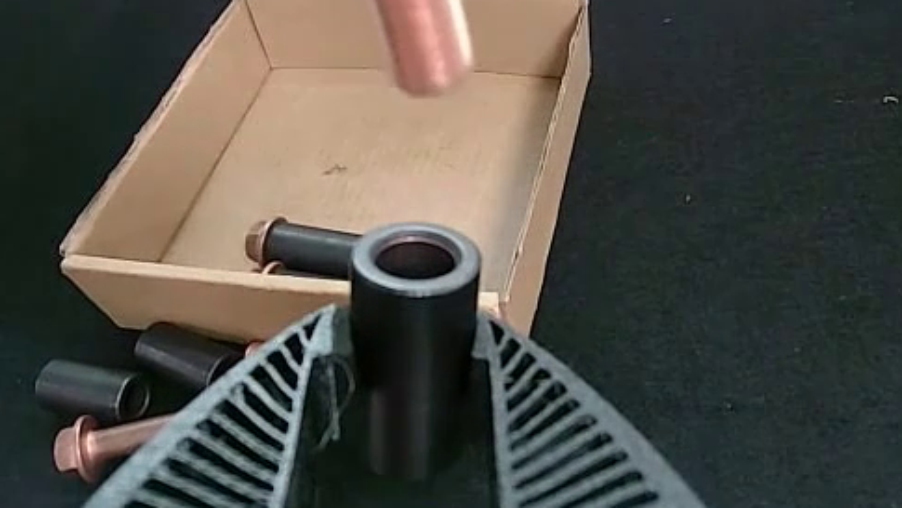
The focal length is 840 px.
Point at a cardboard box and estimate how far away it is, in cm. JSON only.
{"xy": [281, 121], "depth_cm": 38.1}
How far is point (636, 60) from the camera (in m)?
0.376
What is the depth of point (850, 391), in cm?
25.0
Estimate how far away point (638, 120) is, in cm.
34.9
